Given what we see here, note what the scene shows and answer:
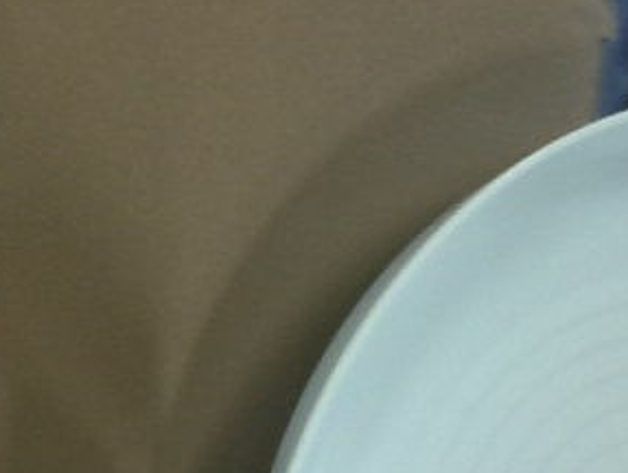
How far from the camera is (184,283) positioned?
170 millimetres

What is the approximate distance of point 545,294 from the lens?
19.8cm

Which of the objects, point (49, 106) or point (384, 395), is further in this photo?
point (384, 395)

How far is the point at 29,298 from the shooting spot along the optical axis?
0.159 metres

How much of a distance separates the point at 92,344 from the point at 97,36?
5.0 centimetres

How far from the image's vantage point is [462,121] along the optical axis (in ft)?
0.624

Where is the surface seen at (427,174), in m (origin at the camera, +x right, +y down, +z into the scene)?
(0.021, -0.012, 0.188)

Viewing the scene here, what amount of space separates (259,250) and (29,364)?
43mm

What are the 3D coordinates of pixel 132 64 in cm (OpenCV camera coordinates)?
(-2.9, -2.8, 16.1)

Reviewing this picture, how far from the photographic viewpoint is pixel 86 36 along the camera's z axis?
6.18 inches

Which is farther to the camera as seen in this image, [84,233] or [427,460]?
[427,460]

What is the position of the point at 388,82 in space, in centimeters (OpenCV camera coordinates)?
(1.3, -2.8, 18.2)

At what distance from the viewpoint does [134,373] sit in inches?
6.61

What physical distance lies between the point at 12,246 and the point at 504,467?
0.103 metres

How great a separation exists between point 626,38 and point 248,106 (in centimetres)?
8.3

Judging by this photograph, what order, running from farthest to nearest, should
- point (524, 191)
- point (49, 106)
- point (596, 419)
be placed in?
point (596, 419) > point (524, 191) > point (49, 106)

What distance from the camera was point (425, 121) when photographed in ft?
0.612

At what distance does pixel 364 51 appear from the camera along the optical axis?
179 mm

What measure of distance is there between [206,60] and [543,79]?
0.226 ft

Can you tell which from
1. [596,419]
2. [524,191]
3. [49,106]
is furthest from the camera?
[596,419]

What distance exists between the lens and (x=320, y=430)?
172 mm

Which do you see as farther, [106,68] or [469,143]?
[469,143]
